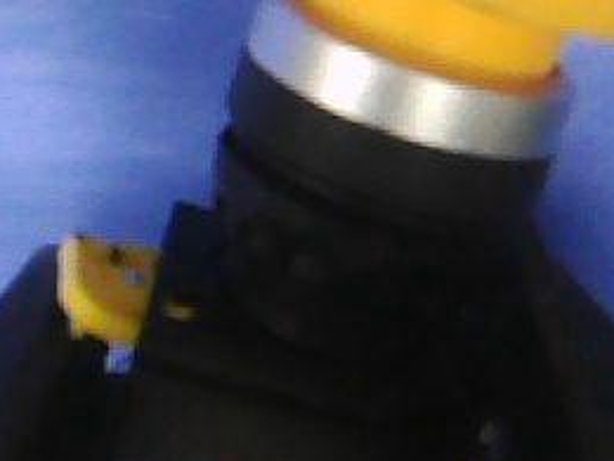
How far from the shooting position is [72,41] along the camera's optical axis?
12.9 centimetres

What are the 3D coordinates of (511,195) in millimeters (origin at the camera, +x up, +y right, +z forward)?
(3, 18, 103)

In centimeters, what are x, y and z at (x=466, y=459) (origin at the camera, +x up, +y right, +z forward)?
(-2.1, 1.5, 11.3)

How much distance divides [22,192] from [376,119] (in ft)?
0.177

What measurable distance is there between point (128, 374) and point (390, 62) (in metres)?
0.036

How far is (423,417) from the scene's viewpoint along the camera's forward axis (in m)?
0.107

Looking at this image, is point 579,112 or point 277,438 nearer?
point 277,438

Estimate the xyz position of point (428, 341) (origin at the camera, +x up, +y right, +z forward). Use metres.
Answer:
(-0.010, 0.011, 0.104)

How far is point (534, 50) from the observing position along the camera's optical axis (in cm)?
10.2

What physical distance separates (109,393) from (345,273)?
28mm

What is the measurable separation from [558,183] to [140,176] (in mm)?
49

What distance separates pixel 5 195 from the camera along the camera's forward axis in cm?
13.4

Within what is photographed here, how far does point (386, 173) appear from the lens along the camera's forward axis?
99 millimetres

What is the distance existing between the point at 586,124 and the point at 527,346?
0.036 meters

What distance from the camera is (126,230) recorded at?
0.454 feet

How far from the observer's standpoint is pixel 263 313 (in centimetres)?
10.3

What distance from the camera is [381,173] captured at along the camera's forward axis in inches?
3.88

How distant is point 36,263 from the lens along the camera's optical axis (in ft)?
0.386

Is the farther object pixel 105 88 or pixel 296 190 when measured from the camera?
pixel 105 88

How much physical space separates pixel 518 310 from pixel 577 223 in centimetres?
3.1

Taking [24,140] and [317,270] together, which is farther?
[24,140]
